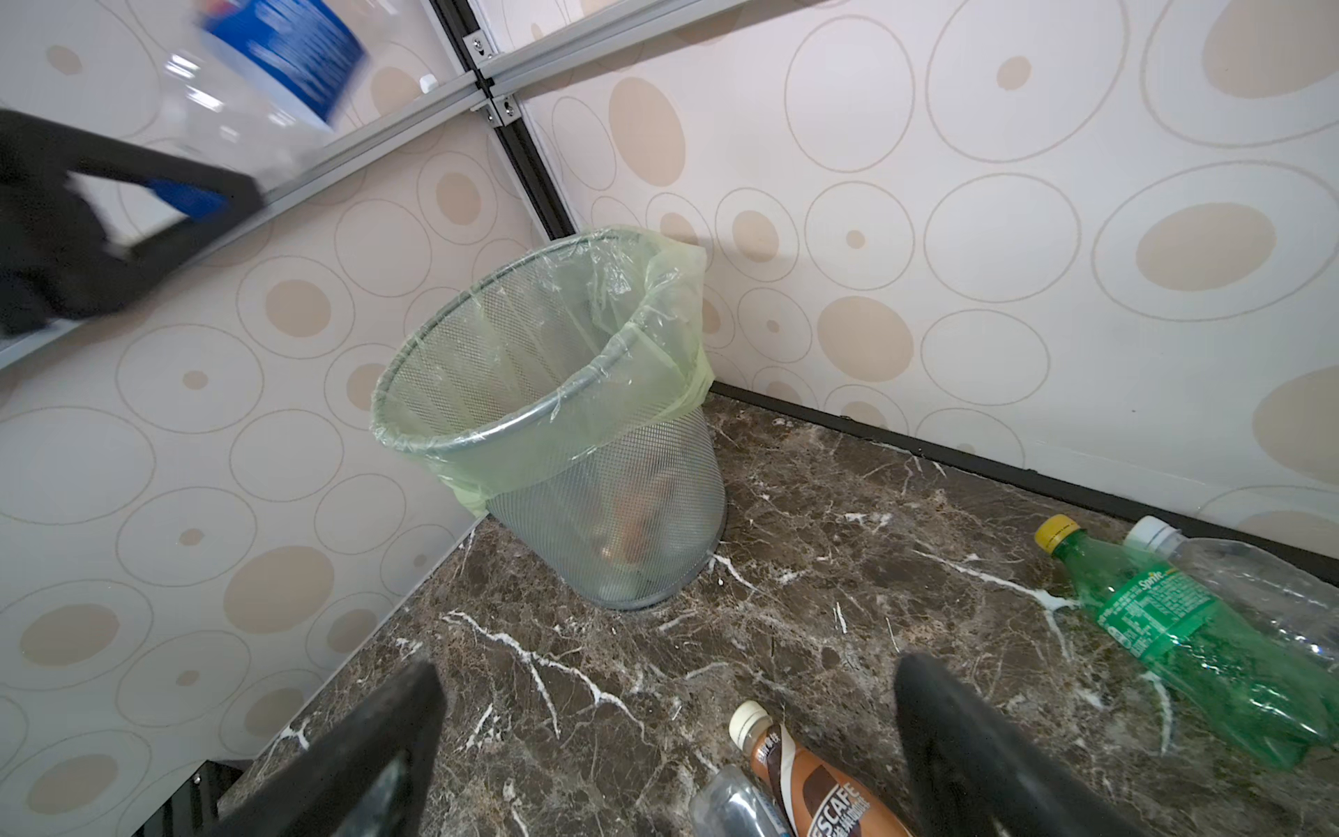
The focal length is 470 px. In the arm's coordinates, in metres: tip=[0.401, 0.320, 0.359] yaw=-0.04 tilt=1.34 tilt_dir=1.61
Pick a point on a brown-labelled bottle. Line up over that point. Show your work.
Brown-labelled bottle: at (830, 806)
Going straight down, the gripper lands: below the image
Offset right in the image ≈ 0.011 m
Offset up in the image ≈ 0.034 m
Image right, in the arm's axes = (cos(yaw), sin(yaw)) = (cos(-0.04), sin(-0.04)) = (0.999, -0.040)
Image up, in the arm's axes = (-sin(yaw), cos(yaw)) = (0.040, 0.999)
Move = offset right · image right + offset up · image up = 0.011 · (0.999, -0.040) + 0.034 · (0.040, 0.999) = (0.012, 0.034) m
New position = tip + move = (0.401, 0.320) + (0.012, 0.034) = (0.413, 0.354) m
Length of the move = √(0.012² + 0.034²) = 0.036 m
Lined up already (within 0.02 m)? 0.036 ≥ 0.02, so no
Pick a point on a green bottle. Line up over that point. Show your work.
Green bottle: at (1192, 646)
Going straight down, the gripper lands: below the image
Offset right in the image ≈ 0.247 m
Offset up in the image ≈ 0.092 m
Image right, in the arm's axes = (cos(yaw), sin(yaw)) = (cos(-0.04), sin(-0.04)) = (0.999, -0.040)
Image up, in the arm's axes = (-sin(yaw), cos(yaw)) = (0.040, 0.999)
Move = offset right · image right + offset up · image up = 0.247 · (0.999, -0.040) + 0.092 · (0.040, 0.999) = (0.250, 0.082) m
New position = tip + move = (0.401, 0.320) + (0.250, 0.082) = (0.651, 0.402) m
Length of the move = √(0.250² + 0.082²) = 0.263 m
Lined up already (within 0.02 m)? 0.263 ≥ 0.02, so no
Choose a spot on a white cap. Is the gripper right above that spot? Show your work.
White cap: at (750, 713)
Going straight down, the gripper lands: below the image
Offset right in the image ≈ -0.036 m
Offset up in the image ≈ 0.097 m
Image right, in the arm's axes = (cos(yaw), sin(yaw)) = (cos(-0.04), sin(-0.04)) = (0.999, -0.040)
Image up, in the arm's axes = (-sin(yaw), cos(yaw)) = (0.040, 0.999)
Move = offset right · image right + offset up · image up = -0.036 · (0.999, -0.040) + 0.097 · (0.040, 0.999) = (-0.032, 0.098) m
New position = tip + move = (0.401, 0.320) + (-0.032, 0.098) = (0.369, 0.418) m
Length of the move = √((-0.032)² + 0.098²) = 0.103 m
Lined up (within 0.02 m)? 0.103 ≥ 0.02, so no
